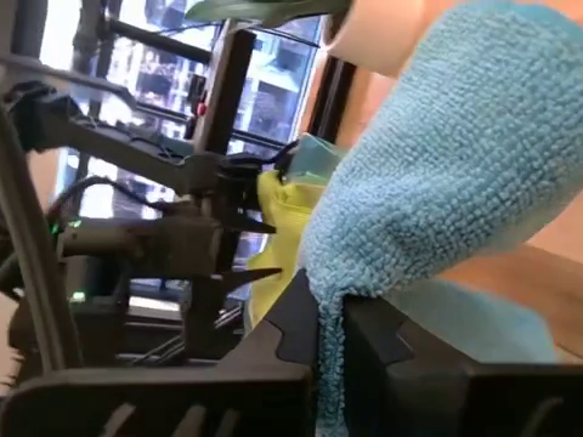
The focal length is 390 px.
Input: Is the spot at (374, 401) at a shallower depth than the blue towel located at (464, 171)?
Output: Yes.
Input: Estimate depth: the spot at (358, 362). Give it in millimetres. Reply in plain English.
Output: The estimated depth of the spot at (358, 362) from the camera is 71 mm.
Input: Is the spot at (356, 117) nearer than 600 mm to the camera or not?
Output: Yes.
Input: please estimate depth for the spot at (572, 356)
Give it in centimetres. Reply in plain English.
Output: The spot at (572, 356) is at a depth of 19.1 cm.
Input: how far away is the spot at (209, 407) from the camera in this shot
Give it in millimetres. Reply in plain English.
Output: Looking through the camera, the spot at (209, 407) is about 36 mm away.
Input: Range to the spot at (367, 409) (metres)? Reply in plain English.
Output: The z-distance from the camera to the spot at (367, 409) is 0.068 m.
